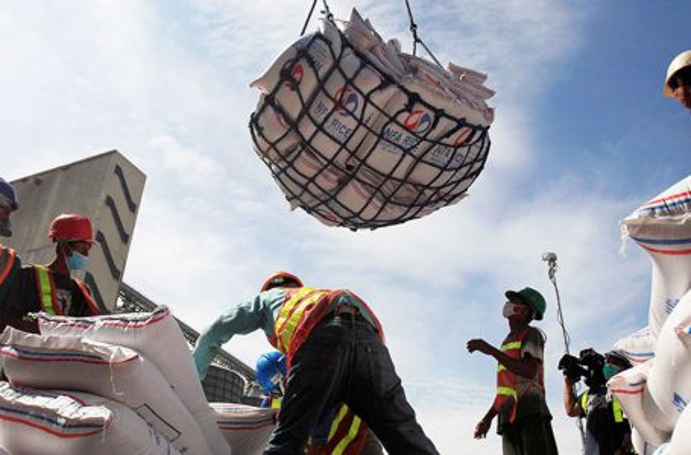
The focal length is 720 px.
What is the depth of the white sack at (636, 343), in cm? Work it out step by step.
Endpoints: (615, 350), (652, 332)
True span ≈ 13.5 cm
Span in pixels = √((652 - 615)² + (350 - 332)²) = 41 px
Depth = focal length · true span / span in pixels = 720 · 13.5 / 41 = 237.1 cm
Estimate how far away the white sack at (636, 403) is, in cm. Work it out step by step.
Endpoints: (625, 370), (662, 444)
True span ≈ 23.4 cm
Span in pixels = √((662 - 625)² + (444 - 370)²) = 83 px
Depth = focal length · true span / span in pixels = 720 · 23.4 / 83 = 203.0 cm
